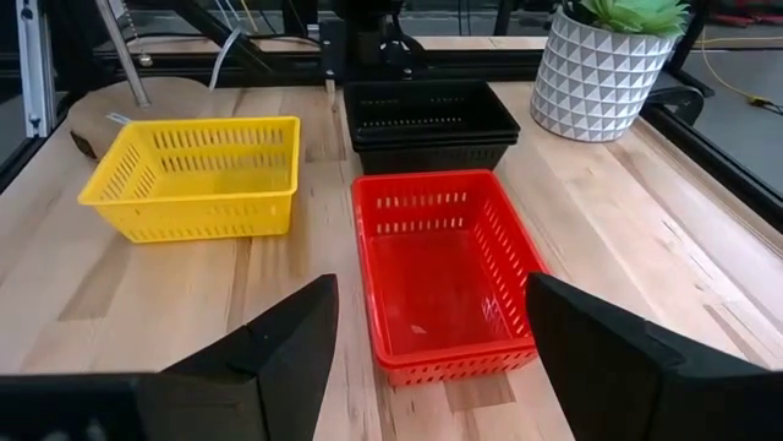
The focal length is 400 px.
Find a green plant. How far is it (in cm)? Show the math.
Position in the image: (651, 17)
Edge pixels: (592, 18), (685, 18)
Size in the image = 685 - 592 = 93 px
Real size ≈ 9.0 cm
Distance = focal length × real size / size in the image = 400 × 9.0 / 93 = 38.7 cm
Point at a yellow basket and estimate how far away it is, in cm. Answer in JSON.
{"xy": [193, 178], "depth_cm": 38.5}
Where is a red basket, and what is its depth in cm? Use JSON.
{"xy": [447, 251], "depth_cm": 33.4}
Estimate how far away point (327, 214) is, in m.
0.363
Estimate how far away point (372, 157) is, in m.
0.358
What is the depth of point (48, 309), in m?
0.277
